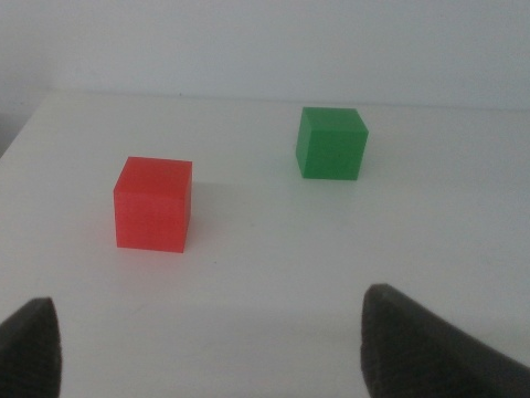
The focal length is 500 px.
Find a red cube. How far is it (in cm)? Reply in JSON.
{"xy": [152, 203], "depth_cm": 35.7}
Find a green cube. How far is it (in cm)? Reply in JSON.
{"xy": [330, 140], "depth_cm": 45.4}
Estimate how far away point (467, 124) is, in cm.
60.8
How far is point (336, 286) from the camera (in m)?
0.35
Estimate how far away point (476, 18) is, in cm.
58.7
